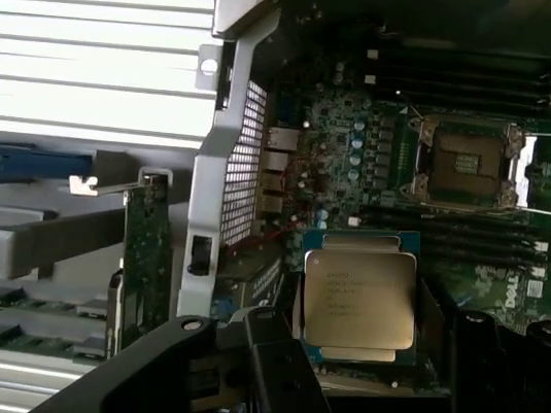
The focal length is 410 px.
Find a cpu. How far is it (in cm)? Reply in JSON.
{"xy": [358, 298], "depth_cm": 13.7}
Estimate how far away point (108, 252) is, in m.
0.370
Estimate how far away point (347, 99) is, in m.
0.351
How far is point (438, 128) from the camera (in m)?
0.340
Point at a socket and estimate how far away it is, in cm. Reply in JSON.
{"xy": [461, 163], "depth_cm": 33.7}
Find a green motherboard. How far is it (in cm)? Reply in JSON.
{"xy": [360, 140], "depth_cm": 34.2}
